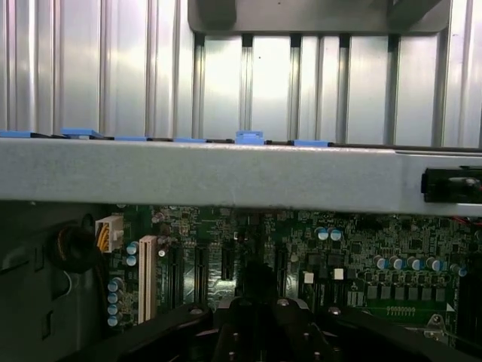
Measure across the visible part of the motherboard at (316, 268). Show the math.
Physical size: about 27.3 cm
Endpoints: (108, 266), (465, 271)
Size in pixels = sqrt((465 - 108)^2 + (271 - 266)^2) = 357 px
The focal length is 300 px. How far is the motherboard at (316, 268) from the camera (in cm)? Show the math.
Distance = focal length * physical size / size in pixels = 300 * 27.3 / 357 = 22.9 cm
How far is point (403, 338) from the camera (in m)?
0.08
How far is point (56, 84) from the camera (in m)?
0.24
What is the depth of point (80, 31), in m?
0.24
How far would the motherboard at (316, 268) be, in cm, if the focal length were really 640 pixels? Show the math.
Distance = focal length * physical size / size in pixels = 640 * 27.3 / 357 = 48.9 cm
